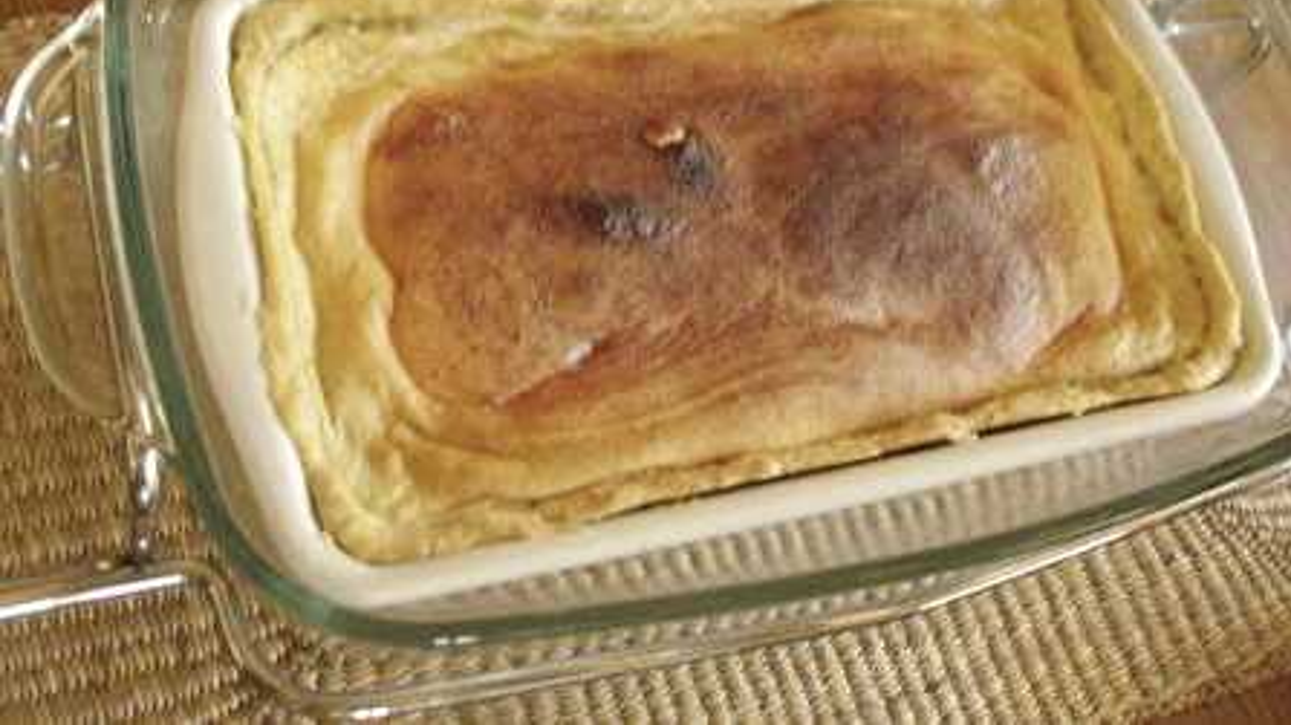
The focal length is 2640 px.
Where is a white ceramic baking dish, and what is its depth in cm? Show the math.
Pixel: (714, 512)
Edge pixels: (194, 304), (1243, 200)
Span in the image = sqrt((1243 - 194)^2 + (304 - 200)^2) = 1054 px
Actual span: about 24.3 cm
Distance = focal length * actual span / span in the image = 2640 * 24.3 / 1054 = 60.9 cm
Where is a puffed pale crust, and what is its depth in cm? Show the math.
Pixel: (657, 431)
Edge pixels: (267, 275), (1194, 215)
Span in the image = sqrt((1194 - 267)^2 + (275 - 215)^2) = 929 px
Actual span: about 22.6 cm
Distance = focal length * actual span / span in the image = 2640 * 22.6 / 929 = 64.2 cm
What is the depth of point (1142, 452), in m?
0.650
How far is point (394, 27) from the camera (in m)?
0.663
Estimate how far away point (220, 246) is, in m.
0.599
